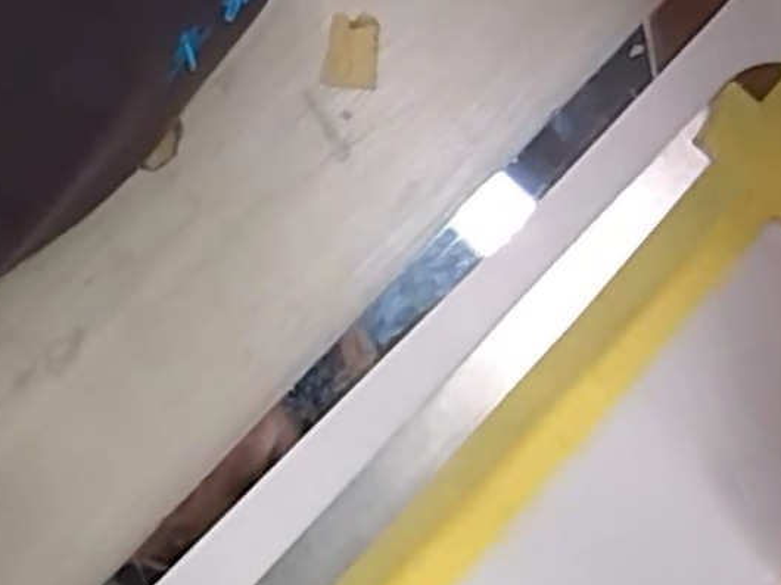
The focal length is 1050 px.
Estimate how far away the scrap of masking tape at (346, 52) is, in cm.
33.5
